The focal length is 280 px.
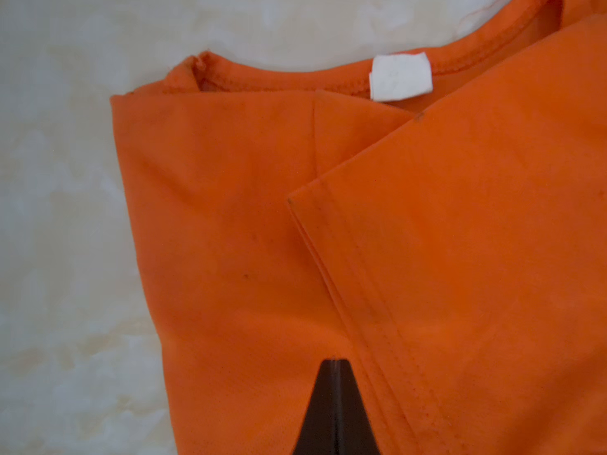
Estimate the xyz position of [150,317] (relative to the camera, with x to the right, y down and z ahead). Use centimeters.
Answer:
(-6.9, 3.9, 13.9)

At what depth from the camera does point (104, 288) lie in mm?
142

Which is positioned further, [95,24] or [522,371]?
[95,24]

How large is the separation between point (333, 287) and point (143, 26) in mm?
143

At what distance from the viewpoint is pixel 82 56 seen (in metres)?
0.14

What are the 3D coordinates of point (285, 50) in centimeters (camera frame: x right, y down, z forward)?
(-0.7, -7.7, 12.8)

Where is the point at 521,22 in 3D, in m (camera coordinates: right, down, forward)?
(0.099, -0.087, 0.112)

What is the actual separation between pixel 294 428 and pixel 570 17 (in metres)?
0.21

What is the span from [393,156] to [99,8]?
0.15 m

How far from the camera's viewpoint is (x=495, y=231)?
4.62 inches

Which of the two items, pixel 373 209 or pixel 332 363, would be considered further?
pixel 373 209

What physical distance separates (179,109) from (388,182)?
0.320 ft

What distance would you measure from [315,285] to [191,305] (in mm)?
56

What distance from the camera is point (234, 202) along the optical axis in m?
0.13

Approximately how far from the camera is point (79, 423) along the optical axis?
0.477ft

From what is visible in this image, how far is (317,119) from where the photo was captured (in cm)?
12.4

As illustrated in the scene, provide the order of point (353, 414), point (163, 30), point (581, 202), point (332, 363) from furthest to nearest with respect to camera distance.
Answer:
point (163, 30) > point (581, 202) > point (332, 363) > point (353, 414)

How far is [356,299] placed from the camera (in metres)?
0.12

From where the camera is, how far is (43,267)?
147 mm

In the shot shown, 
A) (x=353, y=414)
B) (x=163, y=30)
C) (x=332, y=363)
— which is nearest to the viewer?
(x=353, y=414)

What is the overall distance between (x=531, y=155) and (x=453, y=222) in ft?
0.15

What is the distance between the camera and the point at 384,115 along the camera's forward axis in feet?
0.40
